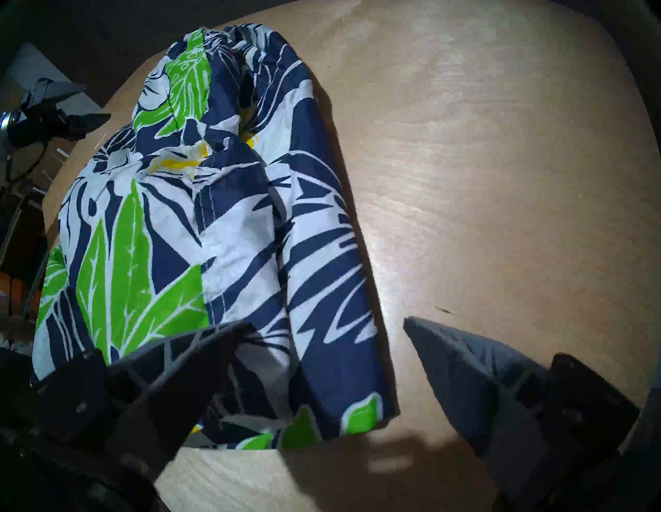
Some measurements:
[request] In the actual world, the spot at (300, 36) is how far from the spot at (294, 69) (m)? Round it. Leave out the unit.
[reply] 0.16
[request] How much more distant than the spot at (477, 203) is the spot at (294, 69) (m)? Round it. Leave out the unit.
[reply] 0.06
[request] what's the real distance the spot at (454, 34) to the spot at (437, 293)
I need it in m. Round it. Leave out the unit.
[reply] 0.24
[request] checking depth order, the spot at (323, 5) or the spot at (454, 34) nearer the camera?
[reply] spot at (454, 34)
